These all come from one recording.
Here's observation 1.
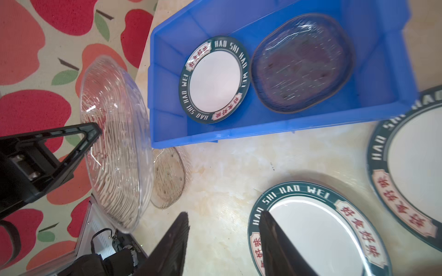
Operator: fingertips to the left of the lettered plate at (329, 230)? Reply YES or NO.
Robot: YES
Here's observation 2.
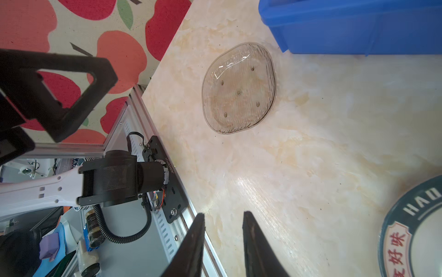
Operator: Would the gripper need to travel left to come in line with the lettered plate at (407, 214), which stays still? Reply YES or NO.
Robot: NO
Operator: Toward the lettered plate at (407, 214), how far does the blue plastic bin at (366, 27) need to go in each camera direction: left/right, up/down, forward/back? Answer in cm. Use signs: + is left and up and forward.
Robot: [-3.5, -17.0, -0.5]
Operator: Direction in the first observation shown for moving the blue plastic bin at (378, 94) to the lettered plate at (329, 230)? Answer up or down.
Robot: down
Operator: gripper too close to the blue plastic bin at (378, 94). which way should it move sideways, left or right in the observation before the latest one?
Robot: left
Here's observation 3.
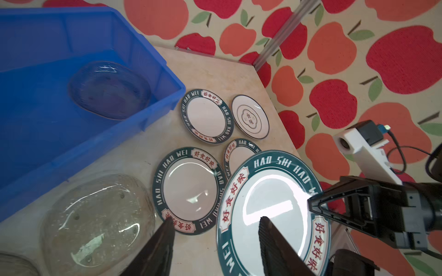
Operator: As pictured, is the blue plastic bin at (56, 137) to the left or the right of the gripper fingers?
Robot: left
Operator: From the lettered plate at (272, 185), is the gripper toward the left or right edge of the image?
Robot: left
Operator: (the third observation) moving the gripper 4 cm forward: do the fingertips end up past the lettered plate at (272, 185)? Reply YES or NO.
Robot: NO
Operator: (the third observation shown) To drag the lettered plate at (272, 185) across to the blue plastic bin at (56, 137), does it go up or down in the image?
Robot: up
